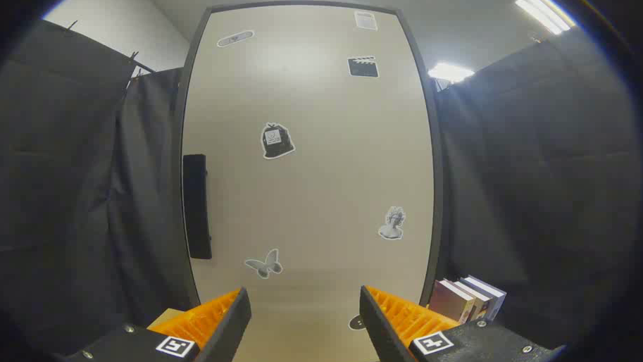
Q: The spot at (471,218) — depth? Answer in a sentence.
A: The camera is 796 mm from the spot at (471,218).
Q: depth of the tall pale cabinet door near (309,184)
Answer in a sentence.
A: I'd estimate 299 mm.
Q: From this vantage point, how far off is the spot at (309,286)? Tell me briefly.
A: Close to 298 mm.
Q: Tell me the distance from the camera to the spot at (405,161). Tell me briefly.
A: Looks like 308 mm.
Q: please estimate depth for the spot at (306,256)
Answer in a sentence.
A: The depth is 298 mm.
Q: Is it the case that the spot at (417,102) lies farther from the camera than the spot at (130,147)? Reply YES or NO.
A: NO
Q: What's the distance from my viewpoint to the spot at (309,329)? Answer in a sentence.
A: Its depth is about 296 mm.
